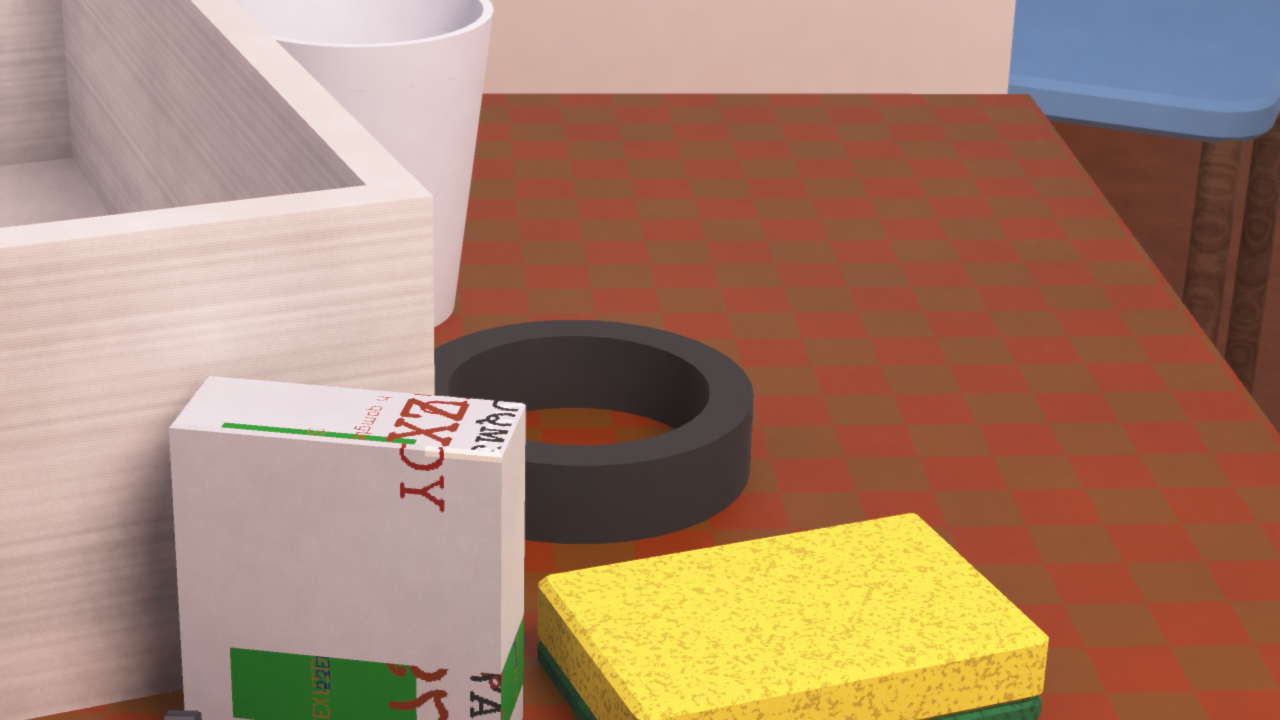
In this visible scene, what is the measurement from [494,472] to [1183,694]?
19.2 cm

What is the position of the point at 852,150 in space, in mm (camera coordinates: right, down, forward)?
(85, -84, 985)

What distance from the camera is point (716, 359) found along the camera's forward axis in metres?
0.732

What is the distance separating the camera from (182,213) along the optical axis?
0.562m

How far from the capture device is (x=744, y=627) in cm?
58.7

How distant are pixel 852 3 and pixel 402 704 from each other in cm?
63.2

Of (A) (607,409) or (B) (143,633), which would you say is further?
(A) (607,409)

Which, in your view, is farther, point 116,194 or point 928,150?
point 928,150

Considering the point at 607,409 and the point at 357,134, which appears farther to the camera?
the point at 607,409

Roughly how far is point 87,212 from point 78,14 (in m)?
0.072

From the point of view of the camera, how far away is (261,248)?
564 millimetres

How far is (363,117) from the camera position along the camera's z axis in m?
0.757

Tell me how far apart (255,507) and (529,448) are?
138 mm

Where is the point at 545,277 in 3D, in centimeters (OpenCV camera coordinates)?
(-3.3, -2.9, 85.2)

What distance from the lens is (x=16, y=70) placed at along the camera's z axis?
3.022 ft

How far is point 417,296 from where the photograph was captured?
58.5cm

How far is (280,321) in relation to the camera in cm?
57.3
